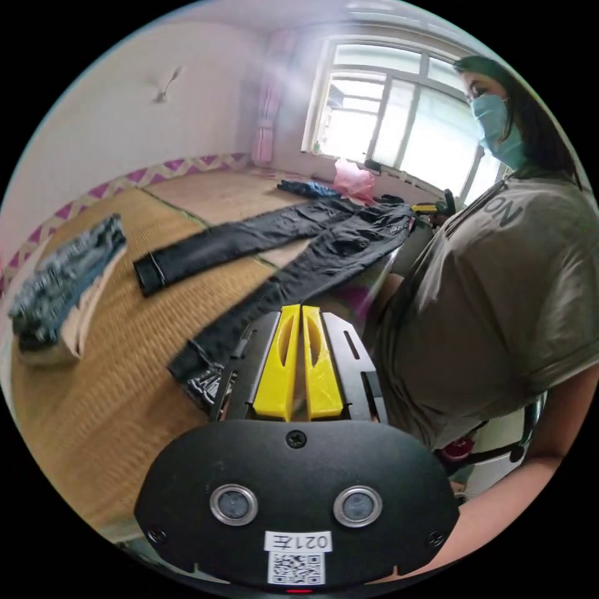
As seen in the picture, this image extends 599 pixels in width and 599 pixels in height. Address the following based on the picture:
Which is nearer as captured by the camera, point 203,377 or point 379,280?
point 203,377

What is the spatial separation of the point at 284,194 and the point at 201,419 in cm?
159.3

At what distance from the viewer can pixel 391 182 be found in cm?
191.6

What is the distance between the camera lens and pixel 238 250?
0.61m

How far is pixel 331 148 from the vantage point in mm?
2188

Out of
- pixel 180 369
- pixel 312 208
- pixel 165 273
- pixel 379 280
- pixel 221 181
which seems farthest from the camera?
pixel 221 181

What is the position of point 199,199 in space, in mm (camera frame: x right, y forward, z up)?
(-773, 1054, 791)

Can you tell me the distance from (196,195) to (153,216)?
1.702 ft

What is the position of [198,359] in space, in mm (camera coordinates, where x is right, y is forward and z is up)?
(-202, 298, -107)

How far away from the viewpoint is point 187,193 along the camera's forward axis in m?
1.20

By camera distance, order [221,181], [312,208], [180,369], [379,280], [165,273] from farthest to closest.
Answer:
[221,181] → [312,208] → [379,280] → [165,273] → [180,369]

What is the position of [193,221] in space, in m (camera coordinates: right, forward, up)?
(-0.566, 0.753, 0.432)

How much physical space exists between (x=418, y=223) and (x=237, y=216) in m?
2.19

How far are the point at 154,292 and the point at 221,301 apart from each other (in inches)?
8.95

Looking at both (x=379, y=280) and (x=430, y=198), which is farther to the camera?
(x=430, y=198)

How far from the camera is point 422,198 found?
5.964ft

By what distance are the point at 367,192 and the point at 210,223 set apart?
6.197 ft

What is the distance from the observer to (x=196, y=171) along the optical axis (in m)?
2.12

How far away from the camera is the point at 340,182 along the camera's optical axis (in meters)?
1.79

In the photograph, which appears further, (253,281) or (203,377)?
(253,281)

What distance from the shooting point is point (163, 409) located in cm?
23.6

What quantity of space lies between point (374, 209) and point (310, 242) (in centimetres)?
58.0

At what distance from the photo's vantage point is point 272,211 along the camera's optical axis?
0.95 meters
